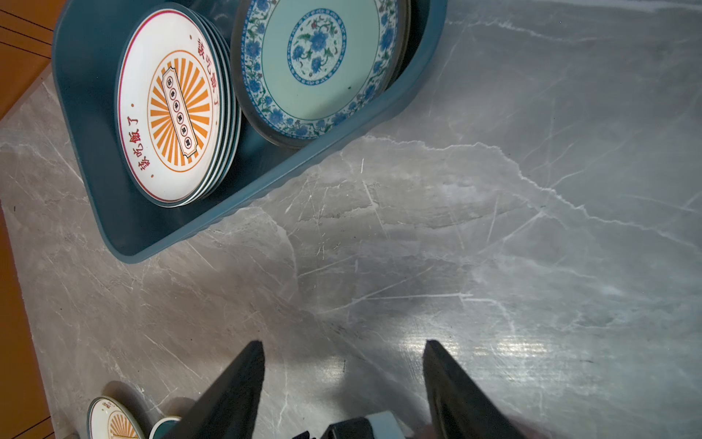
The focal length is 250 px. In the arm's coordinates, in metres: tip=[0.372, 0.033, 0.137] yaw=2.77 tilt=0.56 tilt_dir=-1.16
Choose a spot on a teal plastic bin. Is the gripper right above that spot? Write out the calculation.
Teal plastic bin: at (83, 125)
Going straight down, the gripper lands at: (400, 264)
Offset right in the image: about -0.327 m
Offset up in the image: about 0.125 m
Image right, in the arm's axes = (cos(yaw), sin(yaw)) = (cos(2.77), sin(2.77)) = (-0.932, 0.363)
Image up, in the arm's axes = (-sin(yaw), cos(yaw)) = (-0.363, -0.932)
Move = offset right * image right + offset up * image up = -0.327 * (-0.932, 0.363) + 0.125 * (-0.363, -0.932) = (0.259, -0.235) m
Target = tip + move = (0.372, 0.033) + (0.259, -0.235) = (0.631, -0.202) m
Length of the move = sqrt(0.259^2 + (-0.235)^2) = 0.350 m
Lined up (within 0.02 m)? 0.350 >= 0.02, so no
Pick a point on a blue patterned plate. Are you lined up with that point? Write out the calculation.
Blue patterned plate: at (319, 64)
Going straight down, the gripper lands at: (400, 264)
Offset right in the image: about -0.061 m
Offset up in the image: about 0.152 m
Image right, in the arm's axes = (cos(yaw), sin(yaw)) = (cos(2.77), sin(2.77)) = (-0.932, 0.363)
Image up, in the arm's axes = (-sin(yaw), cos(yaw)) = (-0.363, -0.932)
Move = offset right * image right + offset up * image up = -0.061 * (-0.932, 0.363) + 0.152 * (-0.363, -0.932) = (0.002, -0.164) m
Target = tip + move = (0.372, 0.033) + (0.002, -0.164) = (0.374, -0.131) m
Length of the move = sqrt(0.002^2 + (-0.164)^2) = 0.164 m
Lined up (within 0.02 m)? 0.164 >= 0.02, so no
